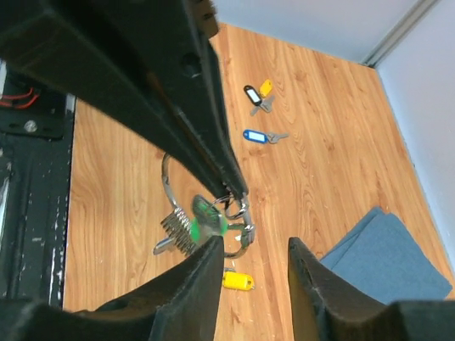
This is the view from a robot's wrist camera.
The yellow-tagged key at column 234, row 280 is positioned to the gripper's left.
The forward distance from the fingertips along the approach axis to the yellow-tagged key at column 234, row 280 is 5.3 inches.
